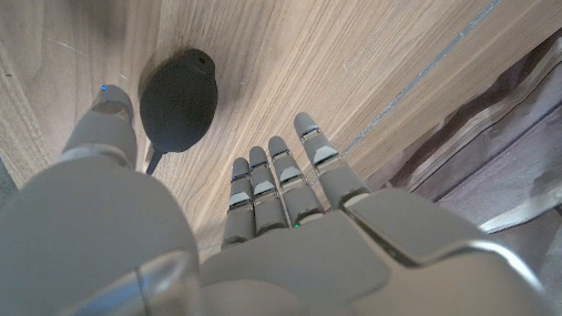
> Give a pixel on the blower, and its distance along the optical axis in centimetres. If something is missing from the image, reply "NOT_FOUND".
<179, 95>, 16.4 cm
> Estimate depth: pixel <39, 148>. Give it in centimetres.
18.3 cm
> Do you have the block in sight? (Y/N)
N
